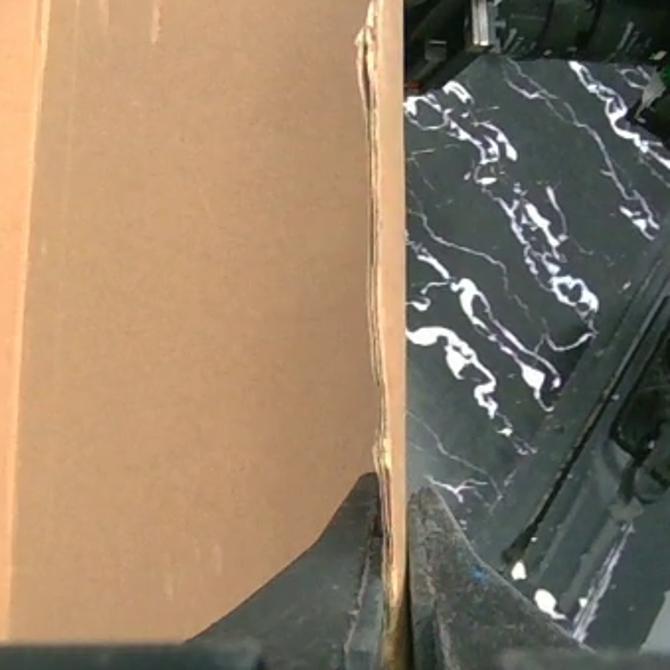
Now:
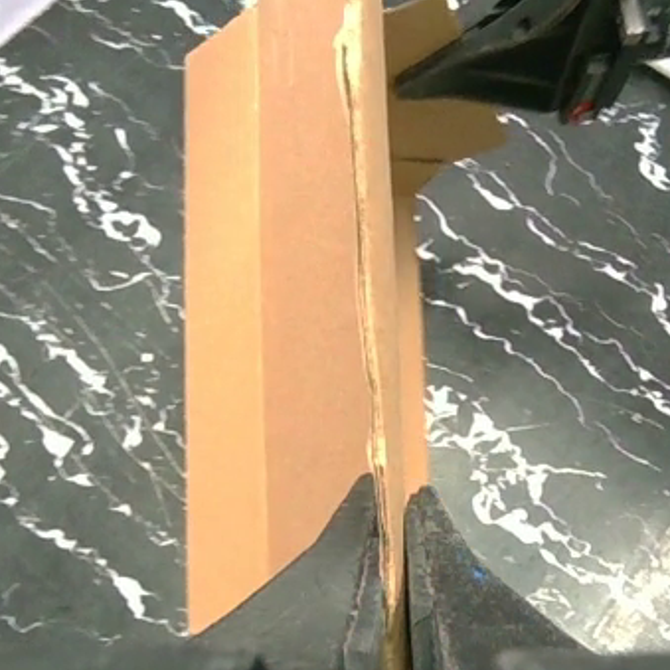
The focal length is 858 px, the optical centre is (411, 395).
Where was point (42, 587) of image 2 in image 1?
out of view
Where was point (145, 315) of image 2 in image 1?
out of view
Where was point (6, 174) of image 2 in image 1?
out of view
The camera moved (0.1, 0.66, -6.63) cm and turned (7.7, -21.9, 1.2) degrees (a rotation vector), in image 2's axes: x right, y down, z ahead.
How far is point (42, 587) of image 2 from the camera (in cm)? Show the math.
Match in image 1: out of view, so can't triangulate
Estimated depth ≈ 53.0 cm
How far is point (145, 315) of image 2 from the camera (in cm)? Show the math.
Match in image 1: out of view, so can't triangulate
Estimated depth ≈ 58.6 cm
